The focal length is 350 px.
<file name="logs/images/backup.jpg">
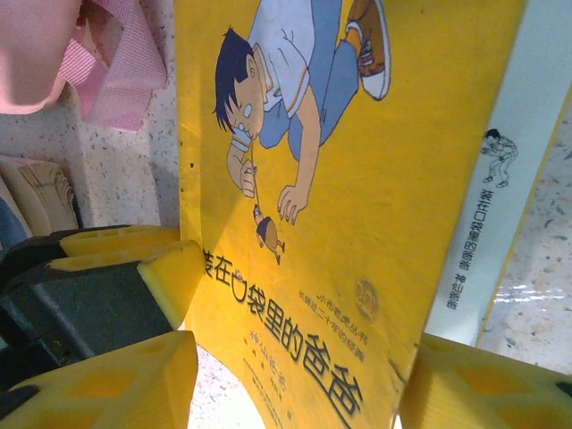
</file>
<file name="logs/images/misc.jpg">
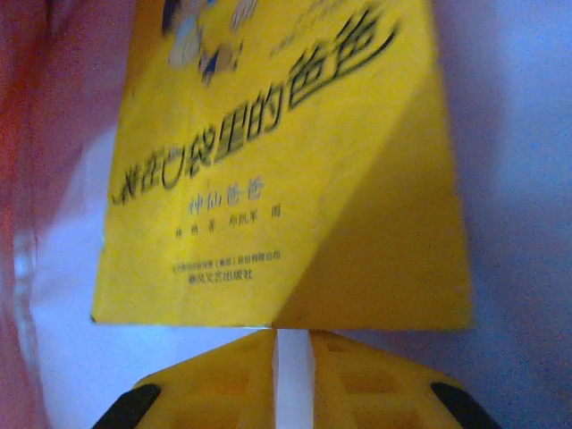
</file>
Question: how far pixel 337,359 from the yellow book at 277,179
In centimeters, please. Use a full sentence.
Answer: The distance of pixel 337,359 from the yellow book at 277,179 is about 4.8 centimetres.

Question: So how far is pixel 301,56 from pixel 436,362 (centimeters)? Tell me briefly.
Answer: distance from pixel 301,56 to pixel 436,362 is roughly 8.7 centimetres

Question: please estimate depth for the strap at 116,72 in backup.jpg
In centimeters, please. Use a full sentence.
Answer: Looking through the camera, the strap at 116,72 in backup.jpg is about 15.6 centimetres away.

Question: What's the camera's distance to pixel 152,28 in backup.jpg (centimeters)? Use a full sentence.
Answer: Pixel 152,28 in backup.jpg has a depth from the camera of 16.5 centimetres.

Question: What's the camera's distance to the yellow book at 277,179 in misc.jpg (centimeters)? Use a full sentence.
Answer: From where the picture was taken, the yellow book at 277,179 in misc.jpg is about 9.6 centimetres away.

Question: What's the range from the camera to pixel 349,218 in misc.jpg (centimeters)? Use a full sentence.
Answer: Pixel 349,218 in misc.jpg lies at roughly 8.3 centimetres from the camera.

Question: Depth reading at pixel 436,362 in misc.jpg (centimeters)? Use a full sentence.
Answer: From where the picture was taken, pixel 436,362 in misc.jpg is about 8.2 centimetres away.

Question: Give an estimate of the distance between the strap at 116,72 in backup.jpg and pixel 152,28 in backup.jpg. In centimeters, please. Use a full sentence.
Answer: As the crow flies, the strap at 116,72 in backup.jpg to pixel 152,28 in backup.jpg is 3.0 centimetres.

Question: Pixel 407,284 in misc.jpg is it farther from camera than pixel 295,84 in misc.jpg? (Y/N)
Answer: N

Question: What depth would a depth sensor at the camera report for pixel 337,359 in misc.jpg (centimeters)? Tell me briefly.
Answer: Pixel 337,359 in misc.jpg is at a depth of 7.3 centimetres.

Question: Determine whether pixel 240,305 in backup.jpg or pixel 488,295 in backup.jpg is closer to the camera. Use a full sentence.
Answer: Looking at pixel 240,305 in backup.jpg and pixel 488,295 in backup.jpg, what sits nearer the lens is pixel 488,295 in backup.jpg.

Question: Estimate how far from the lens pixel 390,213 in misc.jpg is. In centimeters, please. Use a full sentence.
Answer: Along the camera's viewing axis, pixel 390,213 in misc.jpg is 7.9 centimetres out.

